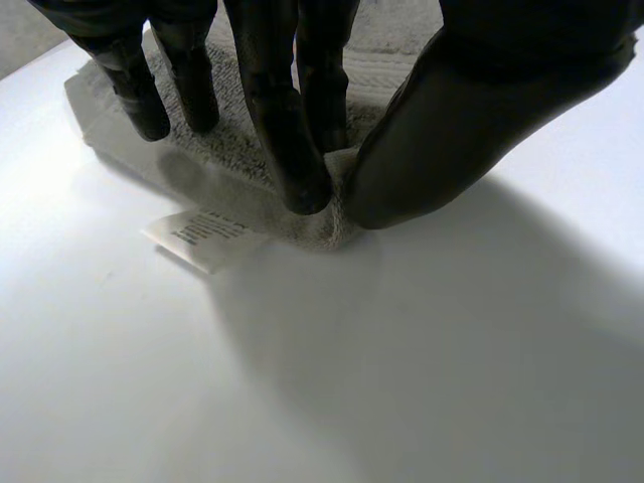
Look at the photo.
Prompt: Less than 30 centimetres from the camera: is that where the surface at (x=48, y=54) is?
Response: no

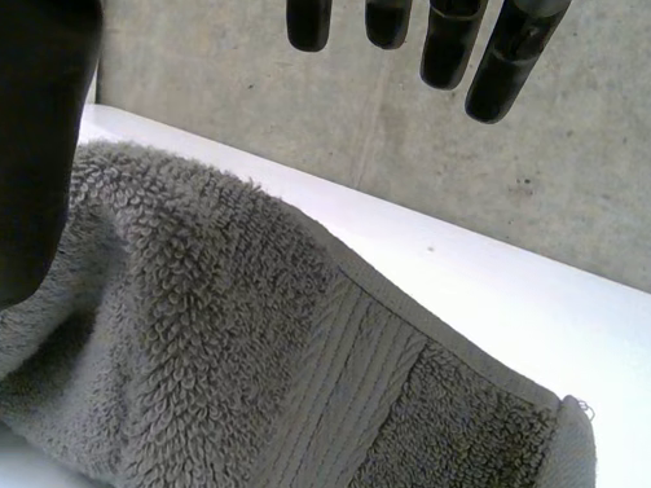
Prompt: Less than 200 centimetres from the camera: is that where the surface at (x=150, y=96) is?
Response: yes

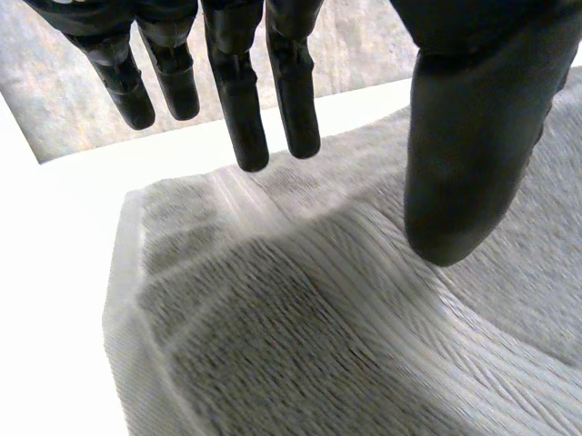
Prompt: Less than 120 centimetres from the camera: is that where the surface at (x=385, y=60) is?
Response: yes

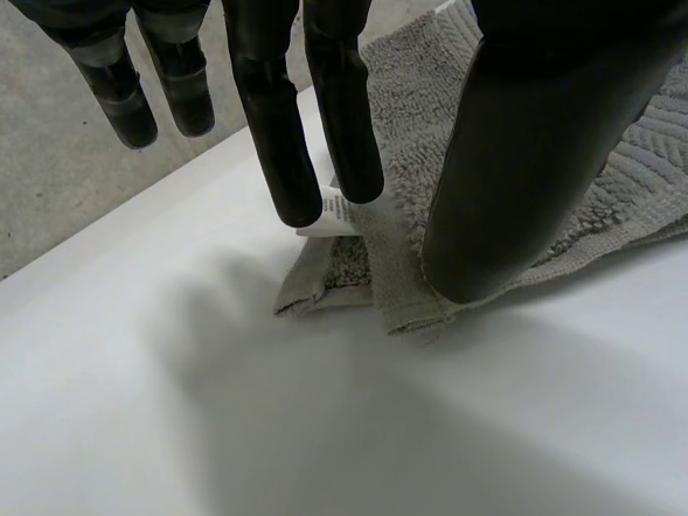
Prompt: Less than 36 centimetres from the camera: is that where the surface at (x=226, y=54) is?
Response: no

